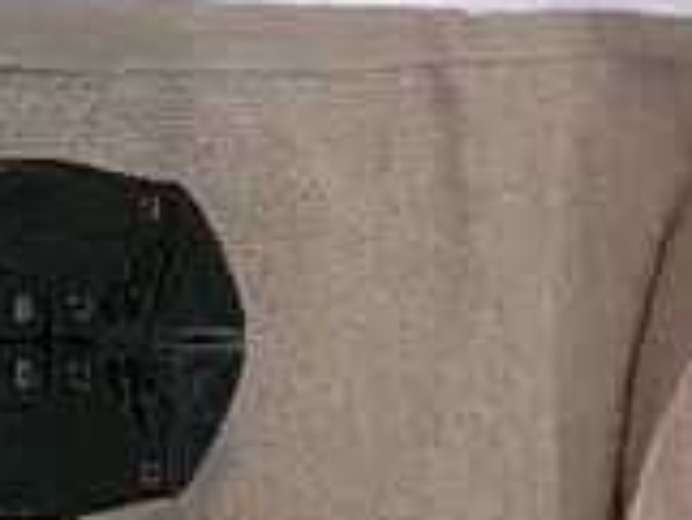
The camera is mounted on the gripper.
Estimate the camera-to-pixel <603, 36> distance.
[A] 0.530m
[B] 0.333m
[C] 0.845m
B
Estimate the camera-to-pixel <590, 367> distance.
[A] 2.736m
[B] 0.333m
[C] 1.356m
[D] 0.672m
B
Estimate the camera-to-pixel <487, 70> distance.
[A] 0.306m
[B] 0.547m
A
